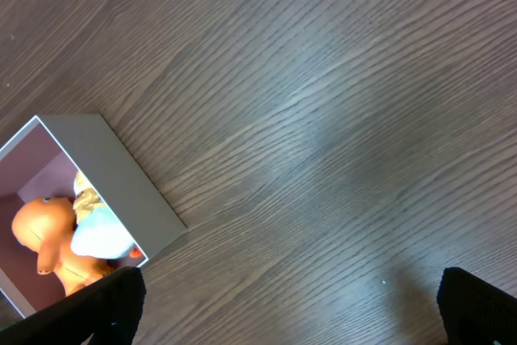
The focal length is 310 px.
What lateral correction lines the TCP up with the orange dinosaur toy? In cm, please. 30.9cm left
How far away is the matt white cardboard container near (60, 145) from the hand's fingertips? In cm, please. 33.2cm
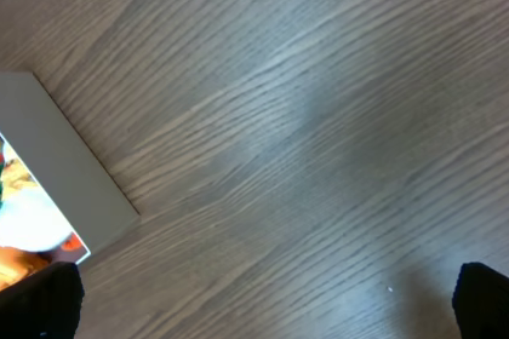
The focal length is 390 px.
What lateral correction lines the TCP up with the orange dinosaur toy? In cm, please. 26.2cm left
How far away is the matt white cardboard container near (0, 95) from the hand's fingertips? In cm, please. 35.6cm
